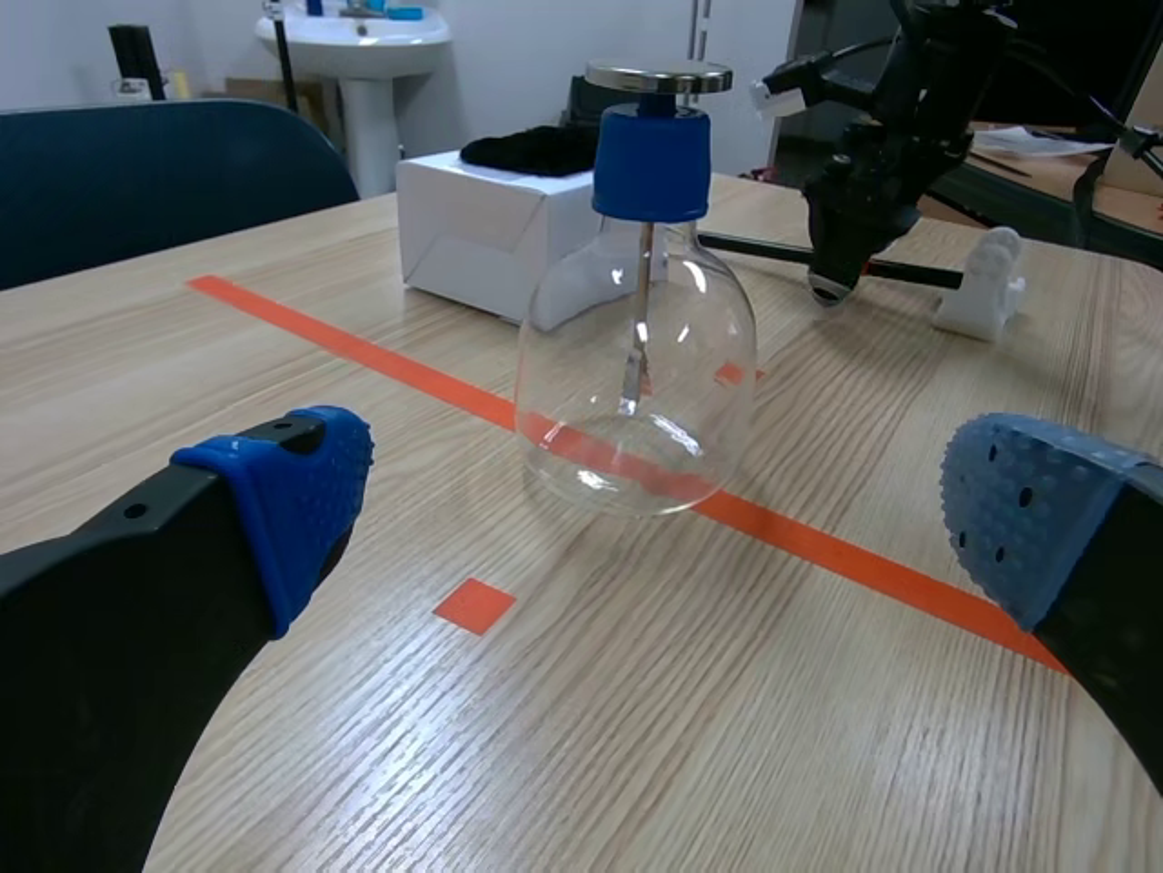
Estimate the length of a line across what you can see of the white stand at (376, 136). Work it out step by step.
Real size ≈ 15.6 cm
Opposite edges: (345, 139), (396, 135)
Size in the image = sqrt((396 - 345)^2 + (139 - 135)^2) = 51 px
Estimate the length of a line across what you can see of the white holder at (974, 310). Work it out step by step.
Real size ≈ 7.0 cm
Opposite edges: (962, 333), (1019, 236)
Size in the image = sqrt((1019 - 962)^2 + (333 - 236)^2) = 113 px
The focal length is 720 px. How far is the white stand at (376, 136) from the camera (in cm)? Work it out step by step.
Depth = focal length * real size / size in the image = 720 * 15.6 / 51 = 220.2 cm
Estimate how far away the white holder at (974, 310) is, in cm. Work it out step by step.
Depth = focal length * real size / size in the image = 720 * 7.0 / 113 = 44.6 cm
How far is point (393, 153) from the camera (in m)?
2.295
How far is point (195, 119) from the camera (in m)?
0.567
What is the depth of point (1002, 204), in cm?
83.9
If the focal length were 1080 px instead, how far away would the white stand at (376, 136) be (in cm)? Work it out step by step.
Depth = focal length * real size / size in the image = 1080 * 15.6 / 51 = 330.4 cm
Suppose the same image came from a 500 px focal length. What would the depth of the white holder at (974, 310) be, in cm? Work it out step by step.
Depth = focal length * real size / size in the image = 500 * 7.0 / 113 = 31.0 cm
